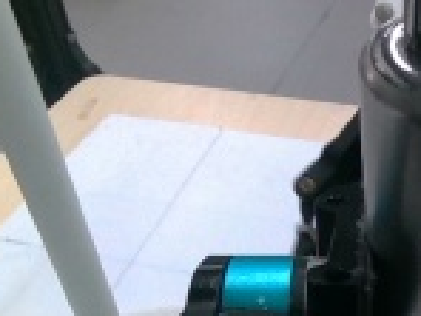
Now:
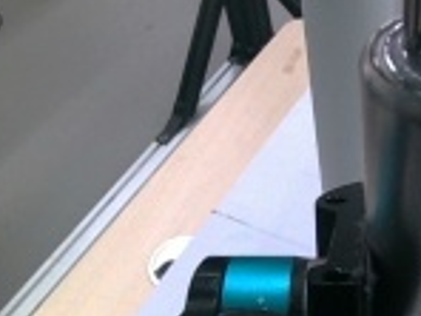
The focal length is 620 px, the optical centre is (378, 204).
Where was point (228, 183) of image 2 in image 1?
[10, 214]
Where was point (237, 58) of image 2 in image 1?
hidden
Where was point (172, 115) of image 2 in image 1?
out of view
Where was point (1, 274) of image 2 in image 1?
out of view
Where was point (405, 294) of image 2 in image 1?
on the gripper
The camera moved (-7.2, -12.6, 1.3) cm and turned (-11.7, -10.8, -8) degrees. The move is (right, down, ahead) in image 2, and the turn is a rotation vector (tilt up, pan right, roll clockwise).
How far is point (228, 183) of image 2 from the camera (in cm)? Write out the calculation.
Match in image 1: (10, 214)
Lens distortion: small
With the camera's turn undone = (10, 214) rotated by (11.7, 10.8, 8) degrees = (157, 50)
Disparity in y = 50 - 183 = -133 px
Pixels from centre = 50 - 204 = -154 px
Depth = (focal length × move down - pixels from centre × move ahead) / disparity = (620 × (-12.6) - (-154) × 1.3) / (-133) = (-7812 - (-200.2)) / (-133) = -7611.8 / (-133) = 57.2 cm
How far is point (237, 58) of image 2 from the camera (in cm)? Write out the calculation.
Match in image 1: hidden, so can't triangulate
Depth ≈ 155.9 cm
